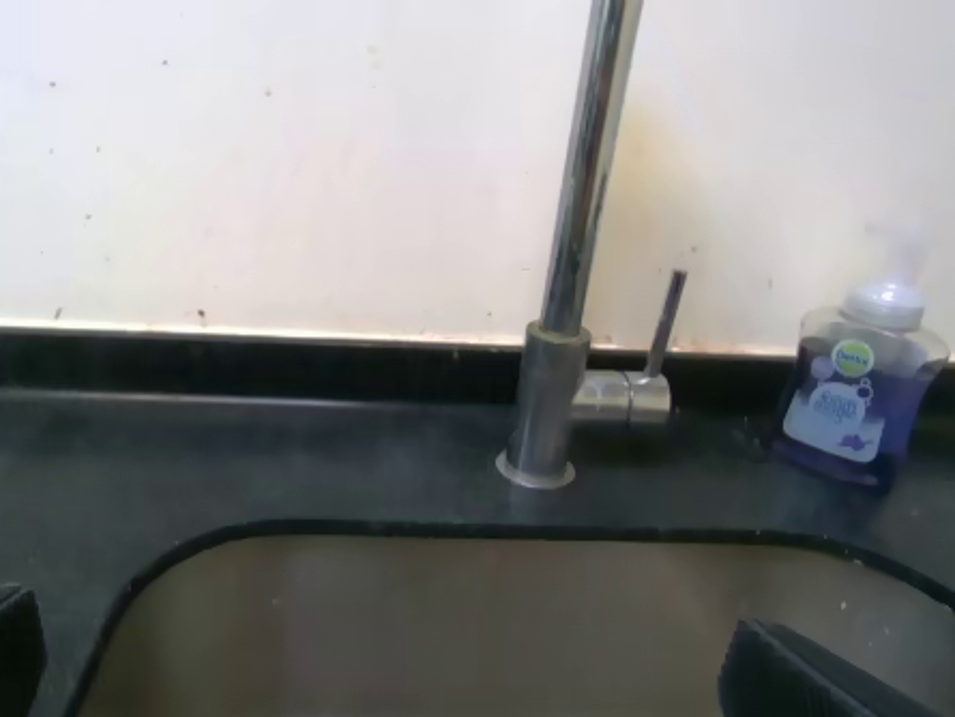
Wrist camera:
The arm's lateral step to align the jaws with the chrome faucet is 9.9 centimetres right.
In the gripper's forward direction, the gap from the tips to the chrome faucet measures 28.8 centimetres.
